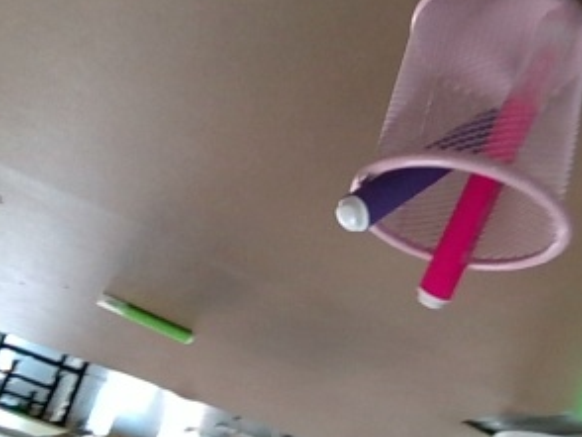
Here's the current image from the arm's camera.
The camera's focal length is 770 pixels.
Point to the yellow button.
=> Not visible.
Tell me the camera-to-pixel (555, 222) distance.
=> 28.9 cm.
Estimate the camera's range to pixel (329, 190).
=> 53.3 cm.
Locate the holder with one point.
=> (485, 64)
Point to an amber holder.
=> Not in view.
